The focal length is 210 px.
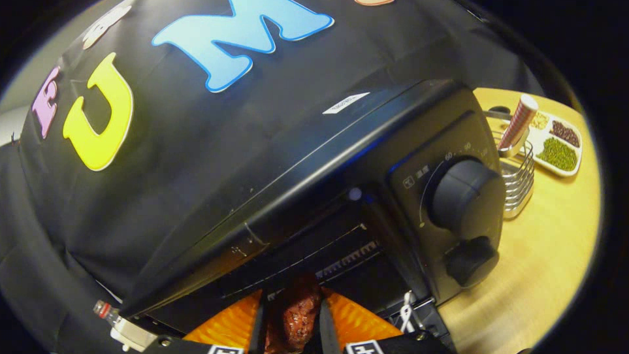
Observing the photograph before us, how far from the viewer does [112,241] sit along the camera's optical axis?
0.399m

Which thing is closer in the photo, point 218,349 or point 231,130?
point 218,349

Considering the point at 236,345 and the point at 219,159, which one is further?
the point at 219,159

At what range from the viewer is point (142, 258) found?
1.467ft

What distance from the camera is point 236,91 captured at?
375 millimetres

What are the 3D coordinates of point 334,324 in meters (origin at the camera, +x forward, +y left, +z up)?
(0.080, -0.013, -0.082)

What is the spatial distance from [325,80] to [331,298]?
0.415m

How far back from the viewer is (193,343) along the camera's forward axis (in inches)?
1.82

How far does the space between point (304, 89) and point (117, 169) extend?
0.516 meters

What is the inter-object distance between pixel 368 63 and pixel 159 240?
75.7 centimetres

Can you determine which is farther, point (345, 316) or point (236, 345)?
point (345, 316)

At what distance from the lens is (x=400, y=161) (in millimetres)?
67

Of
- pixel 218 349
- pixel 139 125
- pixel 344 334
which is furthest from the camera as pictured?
pixel 139 125

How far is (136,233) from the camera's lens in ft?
1.438

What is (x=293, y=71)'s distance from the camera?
37.5cm

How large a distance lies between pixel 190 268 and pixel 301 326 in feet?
0.261

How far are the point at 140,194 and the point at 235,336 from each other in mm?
577

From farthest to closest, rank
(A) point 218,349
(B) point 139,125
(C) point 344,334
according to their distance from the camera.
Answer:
(B) point 139,125
(C) point 344,334
(A) point 218,349

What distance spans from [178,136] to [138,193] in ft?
0.799

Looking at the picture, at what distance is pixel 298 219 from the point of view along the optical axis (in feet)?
0.225

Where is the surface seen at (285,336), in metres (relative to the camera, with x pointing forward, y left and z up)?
(0.094, 0.014, -0.112)

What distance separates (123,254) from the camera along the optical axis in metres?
0.420

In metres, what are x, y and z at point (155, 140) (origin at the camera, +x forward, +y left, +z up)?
(0.370, 0.351, 0.109)
